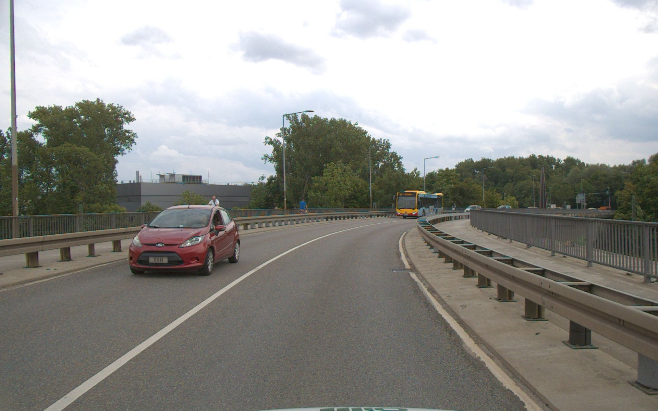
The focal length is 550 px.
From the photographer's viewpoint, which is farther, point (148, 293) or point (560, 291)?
point (148, 293)

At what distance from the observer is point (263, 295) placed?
29.6ft

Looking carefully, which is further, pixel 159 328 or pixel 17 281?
pixel 17 281

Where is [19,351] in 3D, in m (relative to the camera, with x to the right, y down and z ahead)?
(-3.11, 1.40, 5.46)

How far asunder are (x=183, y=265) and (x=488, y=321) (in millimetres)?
7106

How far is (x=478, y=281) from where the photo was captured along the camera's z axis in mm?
10011

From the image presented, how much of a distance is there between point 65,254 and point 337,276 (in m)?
6.61

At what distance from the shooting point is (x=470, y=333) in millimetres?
6474

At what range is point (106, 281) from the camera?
10409 mm

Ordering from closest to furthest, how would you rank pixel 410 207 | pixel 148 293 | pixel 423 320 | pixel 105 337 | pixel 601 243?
pixel 105 337
pixel 423 320
pixel 148 293
pixel 601 243
pixel 410 207

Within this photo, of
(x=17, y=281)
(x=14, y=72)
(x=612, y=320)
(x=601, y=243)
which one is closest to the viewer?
(x=612, y=320)

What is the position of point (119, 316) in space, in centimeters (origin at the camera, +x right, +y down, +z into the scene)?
(-280, 142, 721)

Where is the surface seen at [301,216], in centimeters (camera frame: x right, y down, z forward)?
(-235, 97, 3880)

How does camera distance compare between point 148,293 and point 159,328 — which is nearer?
point 159,328

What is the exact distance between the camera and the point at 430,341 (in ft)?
20.4

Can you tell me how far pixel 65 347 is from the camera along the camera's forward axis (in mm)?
5687

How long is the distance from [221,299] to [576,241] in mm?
8448

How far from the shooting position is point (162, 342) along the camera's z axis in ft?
19.5

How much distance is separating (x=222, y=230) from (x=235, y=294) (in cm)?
367

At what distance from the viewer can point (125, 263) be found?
1344 centimetres

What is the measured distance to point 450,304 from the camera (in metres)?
8.23

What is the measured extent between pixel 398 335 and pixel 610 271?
6088 mm

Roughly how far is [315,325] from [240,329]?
0.92 m
